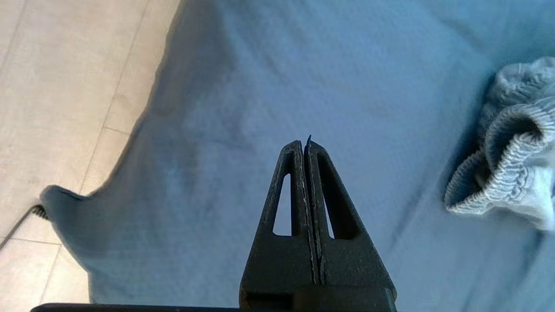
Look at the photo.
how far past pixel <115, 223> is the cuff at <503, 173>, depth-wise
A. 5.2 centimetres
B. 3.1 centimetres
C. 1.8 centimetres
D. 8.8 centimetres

A

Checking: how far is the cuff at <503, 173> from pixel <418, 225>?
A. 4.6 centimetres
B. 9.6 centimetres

B

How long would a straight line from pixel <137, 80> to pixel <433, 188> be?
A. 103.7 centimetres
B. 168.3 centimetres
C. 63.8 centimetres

C

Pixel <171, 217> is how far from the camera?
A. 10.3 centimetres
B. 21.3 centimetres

B

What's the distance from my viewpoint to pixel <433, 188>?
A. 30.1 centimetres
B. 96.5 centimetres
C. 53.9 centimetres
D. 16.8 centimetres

A

